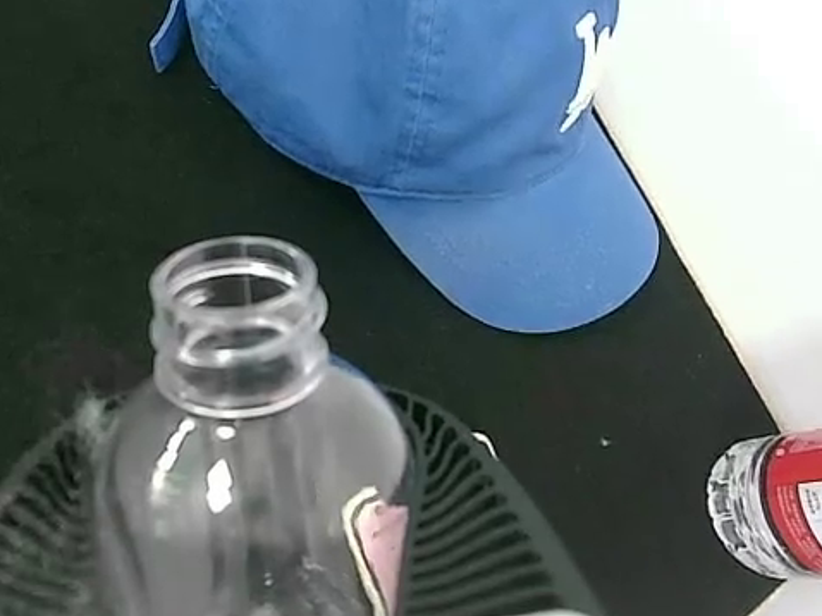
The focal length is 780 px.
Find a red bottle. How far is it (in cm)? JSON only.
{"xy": [798, 505], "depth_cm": 30.5}
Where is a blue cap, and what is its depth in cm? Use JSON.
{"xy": [406, 73], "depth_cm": 27.9}
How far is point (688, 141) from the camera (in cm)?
38.9
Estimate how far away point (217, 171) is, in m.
0.32
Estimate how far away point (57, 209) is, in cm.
28.9
